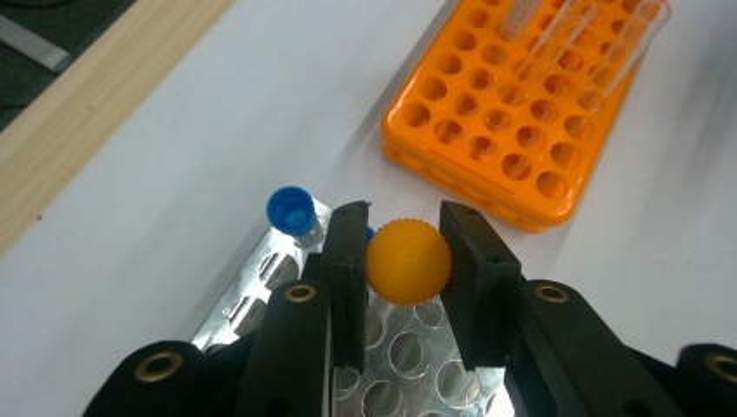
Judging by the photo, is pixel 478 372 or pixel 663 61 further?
pixel 663 61

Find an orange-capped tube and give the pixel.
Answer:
[409,261]

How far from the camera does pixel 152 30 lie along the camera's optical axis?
33.7cm

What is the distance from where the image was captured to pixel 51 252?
0.825ft

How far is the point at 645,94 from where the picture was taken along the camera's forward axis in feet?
0.967

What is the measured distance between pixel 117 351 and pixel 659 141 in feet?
1.325

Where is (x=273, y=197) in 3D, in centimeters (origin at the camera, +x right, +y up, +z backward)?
(-3.3, 0.4, -13.1)

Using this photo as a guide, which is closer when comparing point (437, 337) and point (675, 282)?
point (437, 337)

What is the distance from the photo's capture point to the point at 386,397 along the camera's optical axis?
0.524ft

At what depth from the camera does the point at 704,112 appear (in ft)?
0.952

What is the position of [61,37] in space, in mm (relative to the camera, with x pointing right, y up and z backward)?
(-937, 524, -1144)

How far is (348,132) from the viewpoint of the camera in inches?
11.09

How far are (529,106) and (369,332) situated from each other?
16.8 cm

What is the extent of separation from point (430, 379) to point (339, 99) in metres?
0.209

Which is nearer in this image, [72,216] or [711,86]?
[72,216]

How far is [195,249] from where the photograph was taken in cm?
25.3

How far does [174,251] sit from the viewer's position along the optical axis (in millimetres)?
252

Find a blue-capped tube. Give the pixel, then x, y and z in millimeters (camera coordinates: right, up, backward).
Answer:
[291,211], at (-27, -1, -133)

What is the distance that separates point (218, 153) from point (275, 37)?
11.1cm

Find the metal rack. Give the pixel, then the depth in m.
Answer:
[409, 346], 0.166 m
